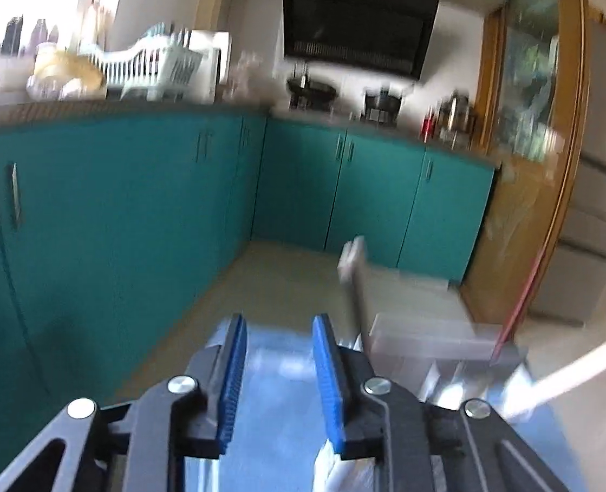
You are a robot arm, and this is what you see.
The depth of the point at (202, 158) is 1.03 meters.
Between the point at (143, 351) and the point at (366, 51), the one that comes first in depth is the point at (143, 351).
The point at (433, 185) is at a depth of 1.65 meters.
The distance between the lens and the point at (203, 378) is 0.08 meters.
The photo places the point at (195, 14) at a depth of 1.54 meters.
As the crow flies, the point at (258, 244) to the point at (433, 185) is 1.04 meters.
From the lens, the point at (258, 244) is about 1.92 meters away.
